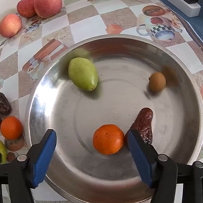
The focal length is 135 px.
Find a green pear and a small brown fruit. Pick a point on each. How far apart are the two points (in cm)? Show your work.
Green pear: pixel (83, 73), depth ≈ 17.4 cm
Small brown fruit: pixel (156, 82), depth ≈ 15.9 cm
Difference across the image ≈ 9.5 cm
Depth difference = 17.4 − 15.9 = 1.5 cm
Distance = √(difference across the image² + depth difference²) = √(9.5² + 1.5²) = 9.6 cm
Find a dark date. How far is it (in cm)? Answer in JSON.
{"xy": [144, 125], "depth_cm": 14.0}
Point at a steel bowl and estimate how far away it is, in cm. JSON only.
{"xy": [179, 69], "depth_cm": 14.8}
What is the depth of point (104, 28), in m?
0.231
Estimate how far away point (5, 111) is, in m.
0.208
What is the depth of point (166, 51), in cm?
15.7
